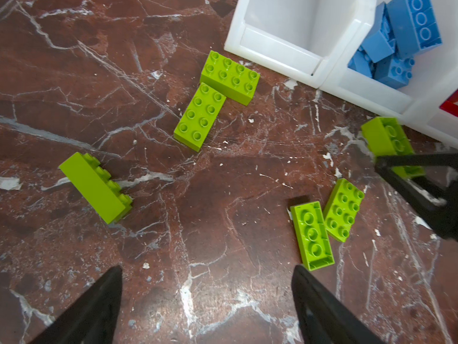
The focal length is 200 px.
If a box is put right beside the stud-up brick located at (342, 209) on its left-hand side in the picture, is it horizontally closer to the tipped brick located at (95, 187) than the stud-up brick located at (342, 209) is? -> Yes.
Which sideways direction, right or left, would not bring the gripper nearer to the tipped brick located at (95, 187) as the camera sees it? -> Right.
